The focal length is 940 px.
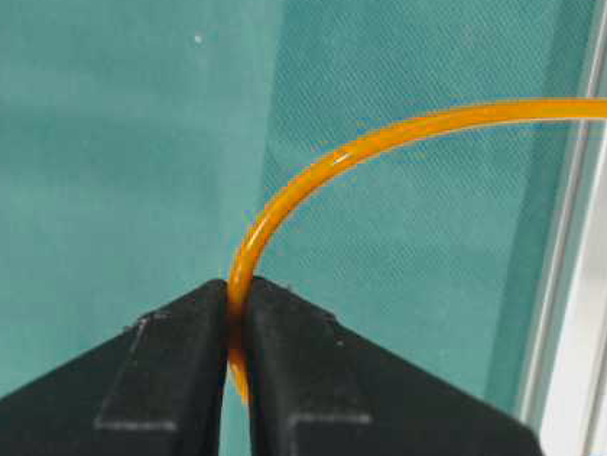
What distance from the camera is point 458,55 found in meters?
0.282

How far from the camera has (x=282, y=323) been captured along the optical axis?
12.0 centimetres

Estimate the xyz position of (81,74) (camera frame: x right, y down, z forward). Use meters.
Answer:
(-0.067, -0.046, 0.282)

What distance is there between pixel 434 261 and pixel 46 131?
4.96 inches

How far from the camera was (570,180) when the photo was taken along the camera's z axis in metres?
0.281

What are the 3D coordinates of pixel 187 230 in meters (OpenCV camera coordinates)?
(-0.036, 0.001, 0.291)

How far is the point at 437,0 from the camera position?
27.9 cm

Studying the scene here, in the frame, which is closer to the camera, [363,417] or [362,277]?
[363,417]

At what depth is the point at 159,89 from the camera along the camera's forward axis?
11.15 inches

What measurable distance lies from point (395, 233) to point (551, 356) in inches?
2.30

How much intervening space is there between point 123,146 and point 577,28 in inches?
5.44

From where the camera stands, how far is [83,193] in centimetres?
28.9

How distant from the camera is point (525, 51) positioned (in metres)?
0.282

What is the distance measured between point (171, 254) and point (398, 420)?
21.2 centimetres

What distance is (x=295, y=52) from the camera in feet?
0.923

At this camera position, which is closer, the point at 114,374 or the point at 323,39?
the point at 114,374

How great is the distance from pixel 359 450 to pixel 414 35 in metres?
0.215

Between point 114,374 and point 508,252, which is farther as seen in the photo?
point 508,252

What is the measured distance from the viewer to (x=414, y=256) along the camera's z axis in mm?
294

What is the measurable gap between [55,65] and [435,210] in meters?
0.124

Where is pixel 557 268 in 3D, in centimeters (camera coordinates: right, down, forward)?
(7.4, 1.2, 28.1)
